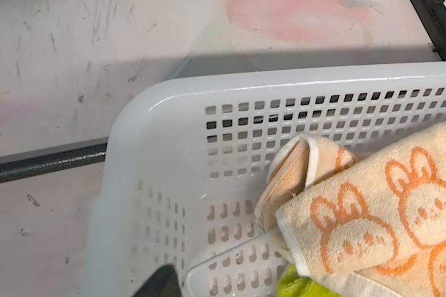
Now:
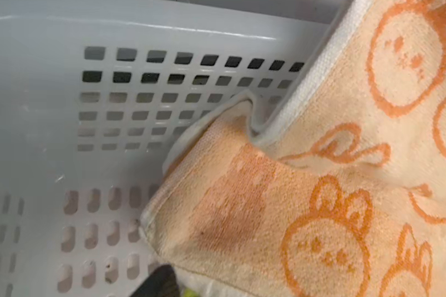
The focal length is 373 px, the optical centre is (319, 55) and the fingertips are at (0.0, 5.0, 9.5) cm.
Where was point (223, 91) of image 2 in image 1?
[290, 124]
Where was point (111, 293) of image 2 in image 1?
[240, 271]
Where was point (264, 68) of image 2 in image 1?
[312, 103]
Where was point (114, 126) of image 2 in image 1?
[229, 157]
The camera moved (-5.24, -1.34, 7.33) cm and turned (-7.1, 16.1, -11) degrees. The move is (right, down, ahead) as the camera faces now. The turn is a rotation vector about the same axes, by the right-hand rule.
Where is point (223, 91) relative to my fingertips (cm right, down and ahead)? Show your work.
In image 1: (290, 124)
Lens distortion: small
Corrected for the turn = (290, 124) rotated by (7.1, -16.1, 11) degrees = (172, 62)
Disparity in x = 172 - 223 = -51 px
Pixels from centre = 172 - 319 = -147 px
Depth = (focal length * move right - pixels from centre * move ahead) / disparity = (373 * (-5.24) - (-147) * 7.33) / (-51) = (-1954.52 - (-1077.51)) / (-51) = -877.01 / (-51) = 17.2 cm
Right of the camera = (x - centre x) * depth / focal length = (223 - 319) * 17.2 / 373 = -4.4 cm
Down from the camera = (y - centre y) * depth / focal length = (91 - 55) * 17.2 / 373 = 1.7 cm
Offset = (right, down, depth) - fingertips = (-4.4, 1.7, 17.2) - (0.0, 5.0, 9.5) = (-4.4, -3.3, 7.7) cm
Between the fingers? no
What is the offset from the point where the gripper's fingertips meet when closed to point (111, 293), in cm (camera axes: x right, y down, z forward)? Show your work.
In image 1: (240, 271)
Lens distortion: small
Corrected for the turn = (240, 271) rotated by (7.1, -16.1, 11) degrees = (90, 205)
Disparity in y = 205 - 293 = -88 px
Pixels from centre = 205 - 55 = 150 px
Depth = (focal length * move down - pixels from centre * move ahead) / disparity = (373 * (-1.34) - 150 * 7.33) / (-88) = (-499.82 - 1099.5) / (-88) = -1599.32 / (-88) = 18.2 cm
Right of the camera: about -10.1 cm
Down from the camera: about 10.8 cm
Offset = (right, down, depth) - fingertips = (-10.1, 10.8, 18.2) - (0.0, 5.0, 9.5) = (-10.1, 5.8, 8.7) cm
Between the fingers? no
